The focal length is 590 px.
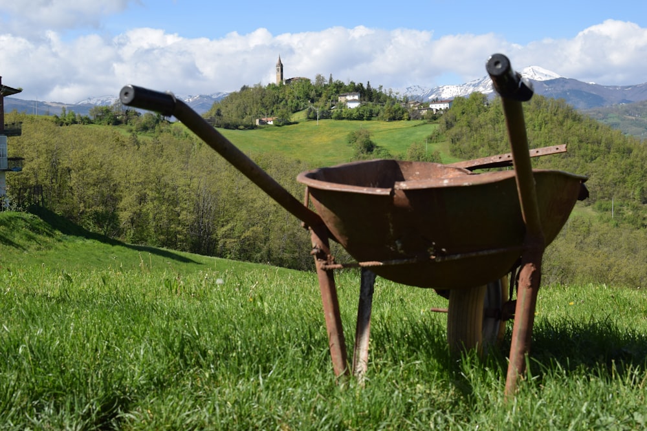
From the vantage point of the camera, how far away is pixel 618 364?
9.90 feet

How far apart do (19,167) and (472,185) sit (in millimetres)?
61286

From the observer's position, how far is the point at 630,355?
310cm

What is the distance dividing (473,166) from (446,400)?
1.57 meters

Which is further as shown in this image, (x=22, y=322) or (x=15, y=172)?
(x=15, y=172)

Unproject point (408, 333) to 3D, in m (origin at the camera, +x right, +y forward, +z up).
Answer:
(0.48, 3.31, -0.66)

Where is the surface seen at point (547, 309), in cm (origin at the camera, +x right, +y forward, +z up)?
(193, 506, -81)

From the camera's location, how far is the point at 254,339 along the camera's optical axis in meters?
3.01

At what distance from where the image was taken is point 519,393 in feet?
8.07

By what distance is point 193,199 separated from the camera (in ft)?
218

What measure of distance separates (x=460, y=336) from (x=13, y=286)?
3.79 m

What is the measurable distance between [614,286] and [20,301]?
6803 millimetres

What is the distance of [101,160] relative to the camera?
6306 centimetres

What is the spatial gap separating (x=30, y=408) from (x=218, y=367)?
0.82 meters

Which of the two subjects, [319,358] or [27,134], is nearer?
[319,358]

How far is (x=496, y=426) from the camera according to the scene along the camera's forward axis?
224 centimetres

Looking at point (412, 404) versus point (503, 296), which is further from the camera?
point (503, 296)

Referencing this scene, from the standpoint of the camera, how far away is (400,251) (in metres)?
2.57

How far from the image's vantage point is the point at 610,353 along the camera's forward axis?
3.16 metres

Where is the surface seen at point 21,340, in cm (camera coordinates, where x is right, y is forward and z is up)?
(-149, 290, -62)

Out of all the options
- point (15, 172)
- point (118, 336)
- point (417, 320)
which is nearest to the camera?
point (118, 336)

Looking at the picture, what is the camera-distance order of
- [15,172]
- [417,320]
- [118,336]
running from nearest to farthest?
[118,336]
[417,320]
[15,172]

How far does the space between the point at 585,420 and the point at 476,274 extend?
0.73 m
